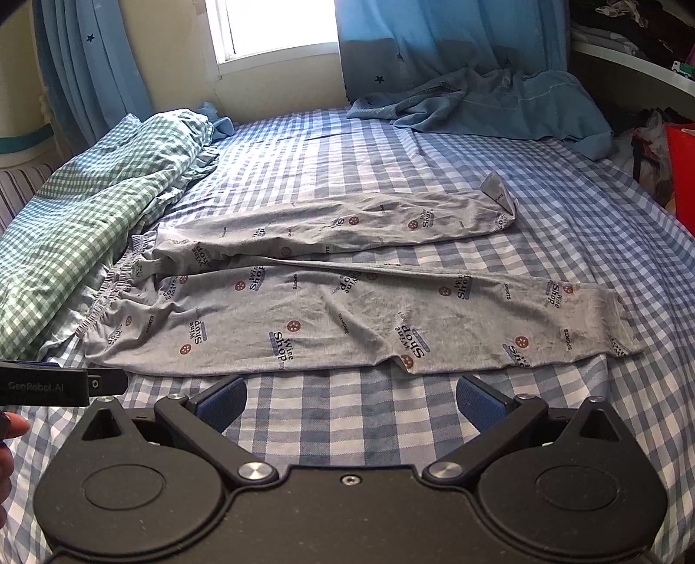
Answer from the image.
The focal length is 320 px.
Looking at this photo, what's the depth of the blue blanket at column 486, row 103?
88.7 cm

Looking at this photo, what's the depth of the cuff at column 499, row 195?
51.0 cm

Looking at this photo, what's the depth of the point at column 409, row 263?
44.4 cm

Looking at this photo, what's the depth of the bed beneath blue curtains at column 434, row 39?
91.4 cm

Looking at this photo, what's the depth of the point at column 75, row 307?
43.2 cm

